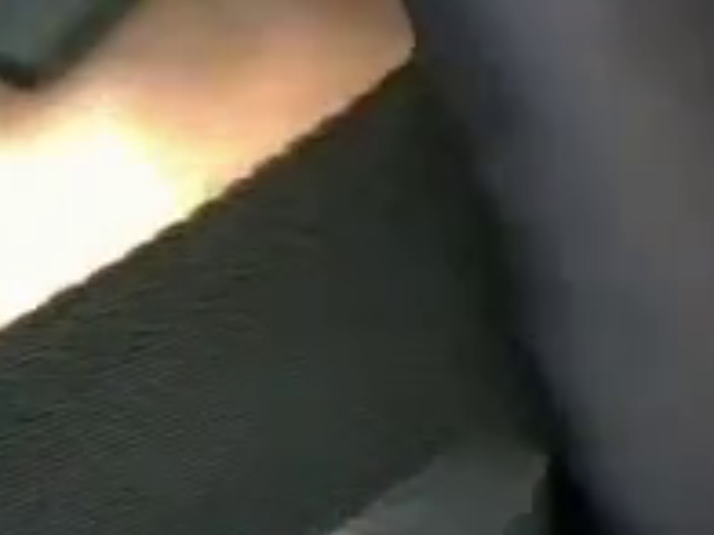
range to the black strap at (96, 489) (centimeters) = 9.3
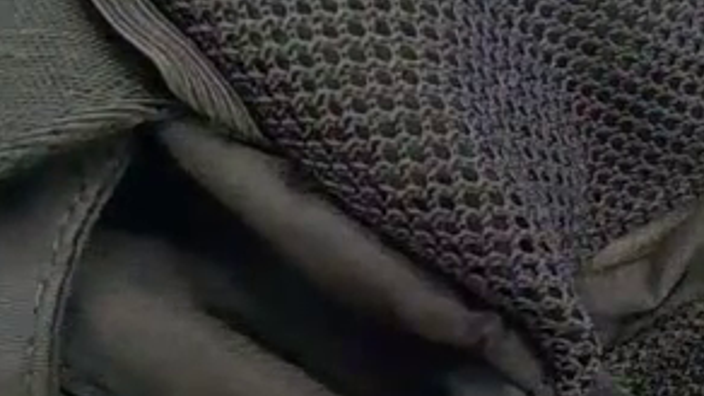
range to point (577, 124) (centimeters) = 11.0
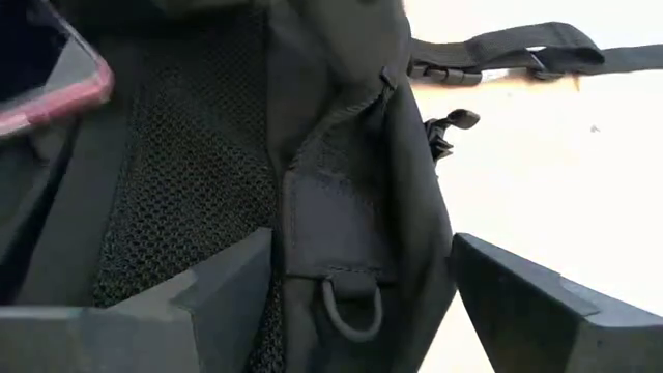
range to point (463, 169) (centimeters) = 19.4
